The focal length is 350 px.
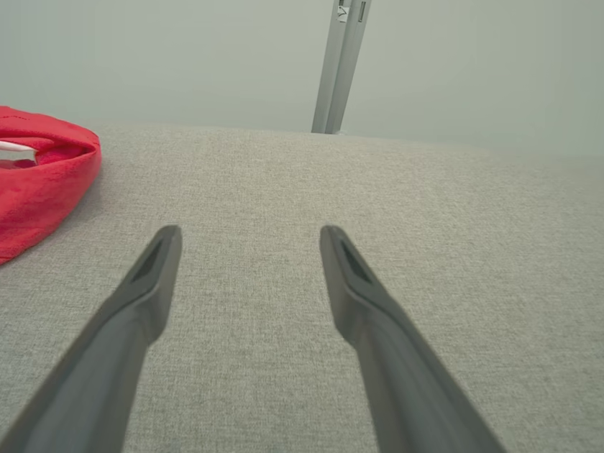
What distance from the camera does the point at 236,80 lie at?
0.700 m

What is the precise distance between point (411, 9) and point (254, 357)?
734 millimetres

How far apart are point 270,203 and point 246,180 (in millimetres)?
41

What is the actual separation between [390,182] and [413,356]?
0.307m

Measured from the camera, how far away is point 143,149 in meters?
0.350

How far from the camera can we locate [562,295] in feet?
0.890

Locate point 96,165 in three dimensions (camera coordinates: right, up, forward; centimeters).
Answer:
(-15.3, 4.6, 24.1)

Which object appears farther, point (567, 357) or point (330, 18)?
point (330, 18)

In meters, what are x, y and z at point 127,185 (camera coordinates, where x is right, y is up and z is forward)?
(-0.153, 0.037, 0.289)

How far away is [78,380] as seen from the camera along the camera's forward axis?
0.056m

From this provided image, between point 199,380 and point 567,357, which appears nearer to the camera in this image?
point 199,380

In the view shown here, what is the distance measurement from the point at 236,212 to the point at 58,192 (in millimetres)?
131

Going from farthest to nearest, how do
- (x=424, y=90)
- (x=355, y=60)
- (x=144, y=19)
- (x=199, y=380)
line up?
(x=424, y=90), (x=355, y=60), (x=144, y=19), (x=199, y=380)

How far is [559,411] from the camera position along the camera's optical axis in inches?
8.07

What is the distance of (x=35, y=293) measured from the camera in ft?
0.623

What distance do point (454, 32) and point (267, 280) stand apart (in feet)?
2.372

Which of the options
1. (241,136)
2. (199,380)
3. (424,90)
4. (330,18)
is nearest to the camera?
(199,380)

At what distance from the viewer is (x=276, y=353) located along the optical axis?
7.70 inches

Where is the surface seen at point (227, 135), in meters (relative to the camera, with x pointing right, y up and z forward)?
(-0.089, 0.111, 0.415)

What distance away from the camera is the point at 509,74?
79.8cm

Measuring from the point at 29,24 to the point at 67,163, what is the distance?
594 mm

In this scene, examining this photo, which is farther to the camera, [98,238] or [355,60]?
[355,60]

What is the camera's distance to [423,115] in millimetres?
827
